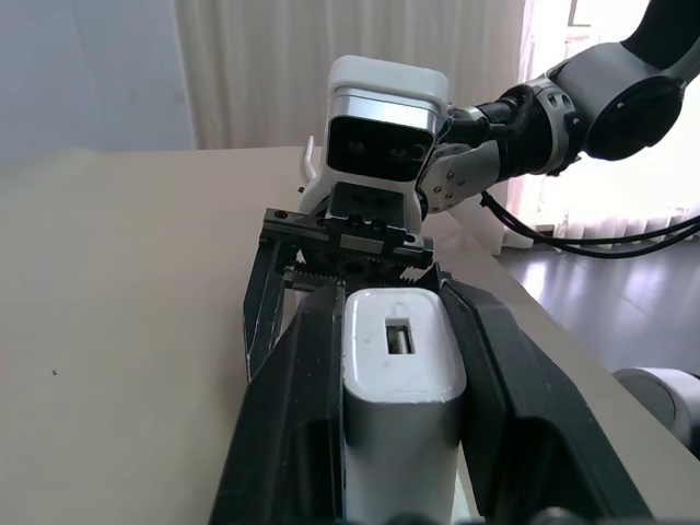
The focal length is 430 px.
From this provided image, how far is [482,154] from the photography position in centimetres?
27.8

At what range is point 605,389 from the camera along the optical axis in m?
0.195

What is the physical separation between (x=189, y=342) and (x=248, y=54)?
1.085 meters

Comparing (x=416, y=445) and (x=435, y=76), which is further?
(x=435, y=76)

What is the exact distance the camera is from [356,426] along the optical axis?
73mm

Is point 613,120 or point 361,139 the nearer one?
point 361,139

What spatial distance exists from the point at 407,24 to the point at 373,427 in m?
1.200

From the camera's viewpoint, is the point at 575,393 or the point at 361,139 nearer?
the point at 575,393

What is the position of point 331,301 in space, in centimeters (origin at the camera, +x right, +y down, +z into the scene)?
(-0.4, 0.8, 8.7)

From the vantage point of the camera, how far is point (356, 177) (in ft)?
0.624

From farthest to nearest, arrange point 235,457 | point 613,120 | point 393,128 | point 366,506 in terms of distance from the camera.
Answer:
point 613,120 → point 393,128 → point 366,506 → point 235,457

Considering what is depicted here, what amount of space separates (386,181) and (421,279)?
0.156ft

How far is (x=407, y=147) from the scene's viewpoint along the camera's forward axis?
0.165m

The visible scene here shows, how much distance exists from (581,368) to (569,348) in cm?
1.5

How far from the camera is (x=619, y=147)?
28.0 centimetres

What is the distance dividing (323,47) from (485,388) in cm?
119.1

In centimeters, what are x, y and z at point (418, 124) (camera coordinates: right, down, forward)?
(2.4, -5.0, 15.4)

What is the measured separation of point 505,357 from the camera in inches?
2.64

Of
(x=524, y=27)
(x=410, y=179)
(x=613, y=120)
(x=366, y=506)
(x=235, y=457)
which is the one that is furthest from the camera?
(x=524, y=27)

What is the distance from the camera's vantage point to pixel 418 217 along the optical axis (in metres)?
0.207

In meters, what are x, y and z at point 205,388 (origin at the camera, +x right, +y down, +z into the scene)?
(-0.064, 0.055, 0.189)

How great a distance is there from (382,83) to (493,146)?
5.86 inches

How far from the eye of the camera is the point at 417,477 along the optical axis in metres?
0.076
